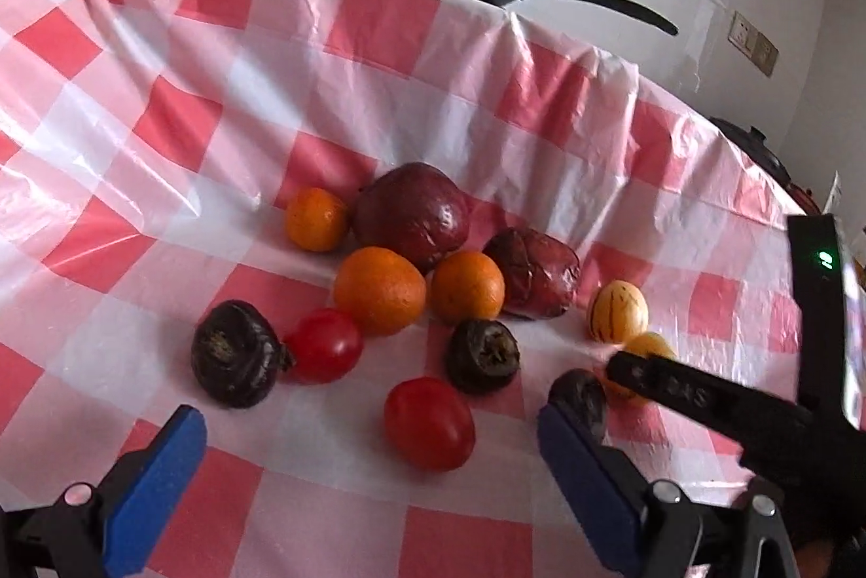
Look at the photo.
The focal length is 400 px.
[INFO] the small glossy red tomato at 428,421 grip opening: 3 cm
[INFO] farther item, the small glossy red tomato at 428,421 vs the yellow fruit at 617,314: the yellow fruit
